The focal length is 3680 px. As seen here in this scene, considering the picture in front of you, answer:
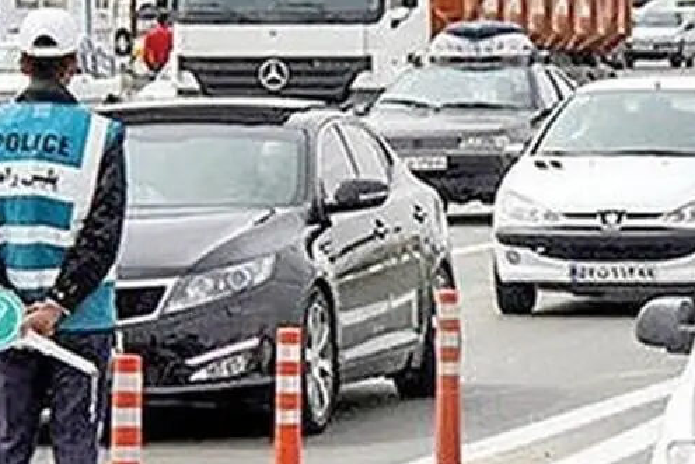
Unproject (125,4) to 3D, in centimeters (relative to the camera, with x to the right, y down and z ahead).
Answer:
(-460, -470, 7654)

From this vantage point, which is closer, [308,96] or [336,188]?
[336,188]

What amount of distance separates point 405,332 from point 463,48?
64.1ft

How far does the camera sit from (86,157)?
1196 centimetres

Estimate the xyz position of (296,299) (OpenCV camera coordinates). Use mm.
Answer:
(-241, 318, 17467)

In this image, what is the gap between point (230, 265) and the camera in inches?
686

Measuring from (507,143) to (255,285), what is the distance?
53.9 feet

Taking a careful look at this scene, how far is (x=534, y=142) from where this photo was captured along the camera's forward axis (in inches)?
1025

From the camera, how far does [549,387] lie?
20.0 m

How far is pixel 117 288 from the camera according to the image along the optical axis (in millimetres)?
17244

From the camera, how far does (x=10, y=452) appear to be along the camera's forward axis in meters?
11.8

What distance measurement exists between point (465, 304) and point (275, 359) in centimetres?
946

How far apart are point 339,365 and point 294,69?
73.6 ft

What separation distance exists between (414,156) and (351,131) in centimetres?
1411

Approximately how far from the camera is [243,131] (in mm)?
18877

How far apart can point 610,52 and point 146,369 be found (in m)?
44.2

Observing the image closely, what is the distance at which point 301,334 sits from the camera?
15.8m

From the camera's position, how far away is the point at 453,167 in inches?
1335

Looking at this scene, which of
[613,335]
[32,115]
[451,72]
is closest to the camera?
[32,115]

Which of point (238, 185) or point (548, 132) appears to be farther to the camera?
point (548, 132)

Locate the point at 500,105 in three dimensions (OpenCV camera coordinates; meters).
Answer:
(1.44, -1.19, 34.68)

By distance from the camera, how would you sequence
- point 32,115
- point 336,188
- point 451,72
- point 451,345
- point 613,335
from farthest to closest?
1. point 451,72
2. point 613,335
3. point 336,188
4. point 451,345
5. point 32,115

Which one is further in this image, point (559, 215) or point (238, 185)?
point (559, 215)
